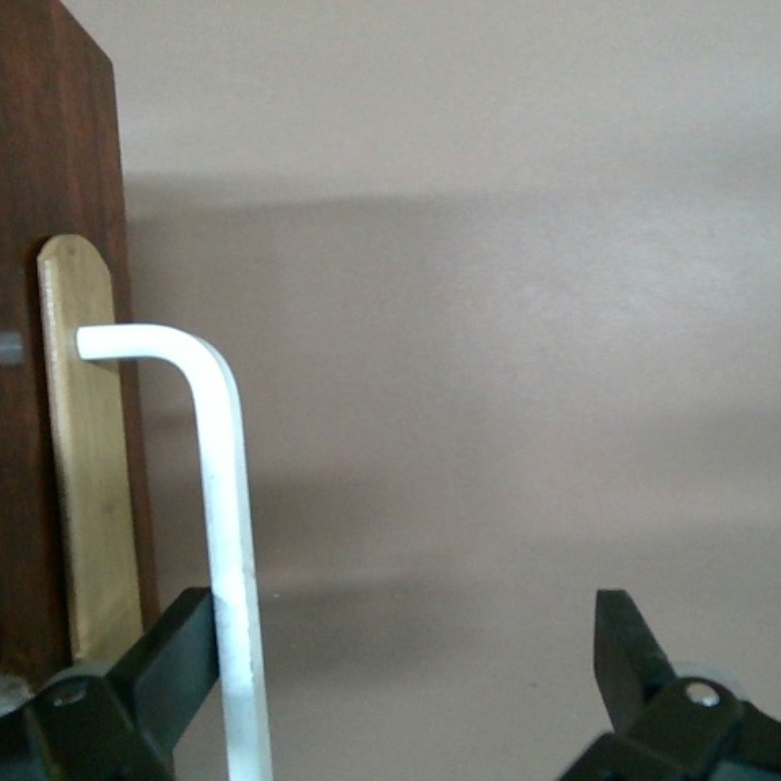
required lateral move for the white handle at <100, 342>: Left
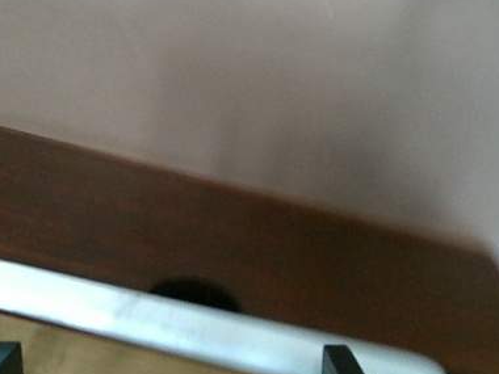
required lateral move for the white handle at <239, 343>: Right
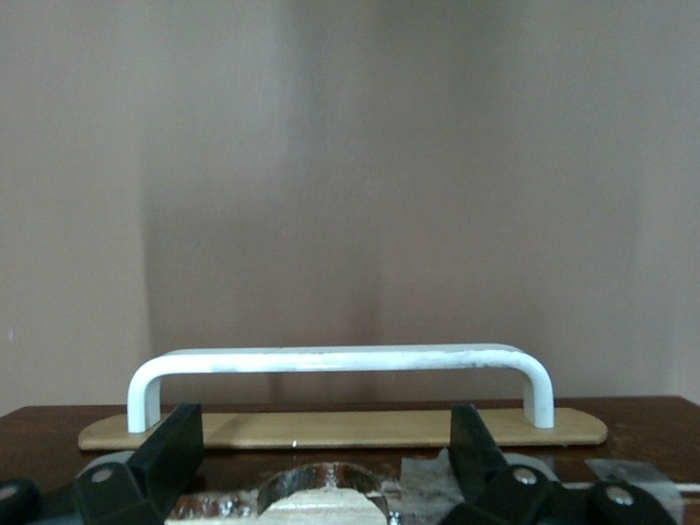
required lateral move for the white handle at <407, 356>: Right
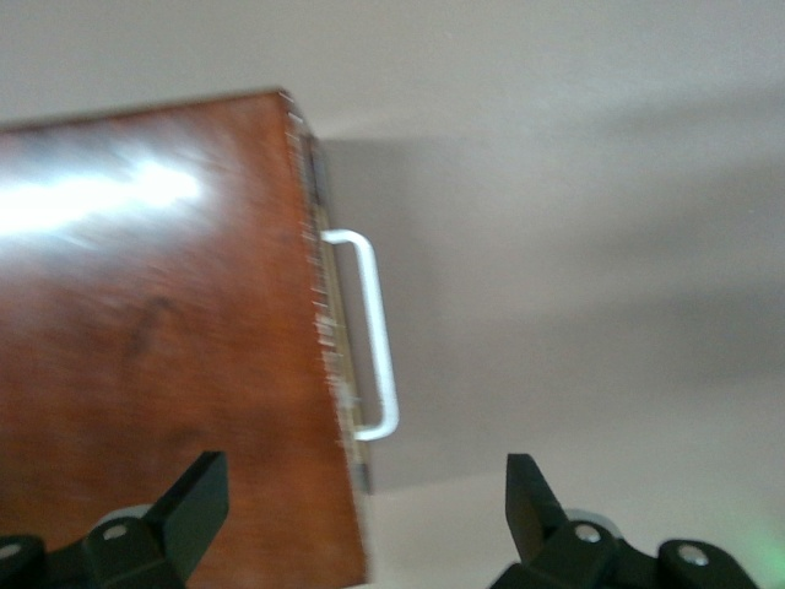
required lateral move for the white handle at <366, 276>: Left
